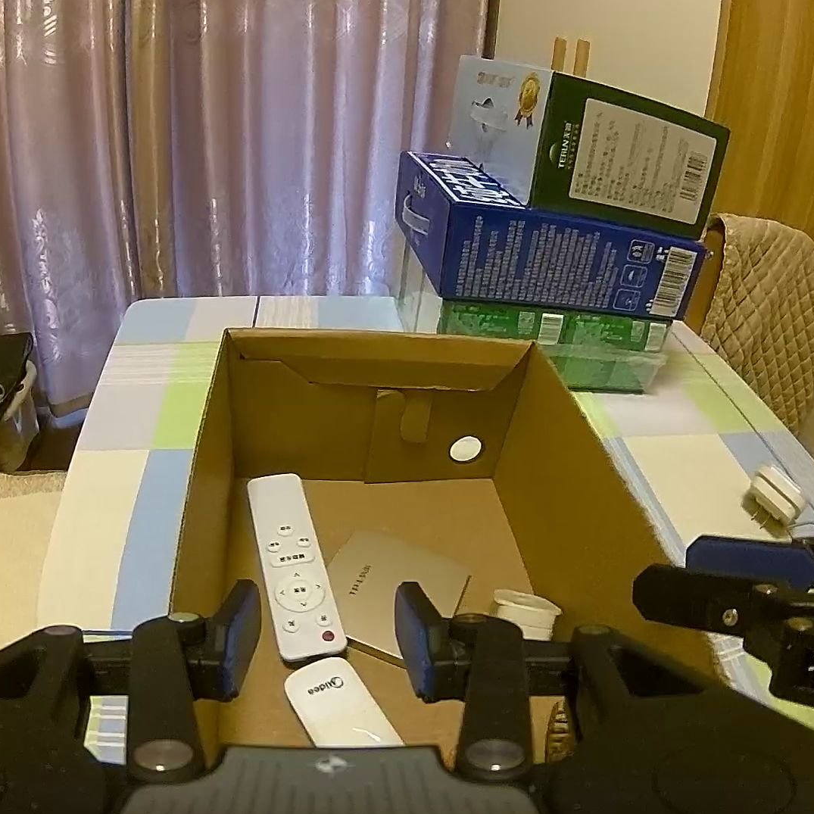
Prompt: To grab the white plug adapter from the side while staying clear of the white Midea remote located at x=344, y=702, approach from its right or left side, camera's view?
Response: right

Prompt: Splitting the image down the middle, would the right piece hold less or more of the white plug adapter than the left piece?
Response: more

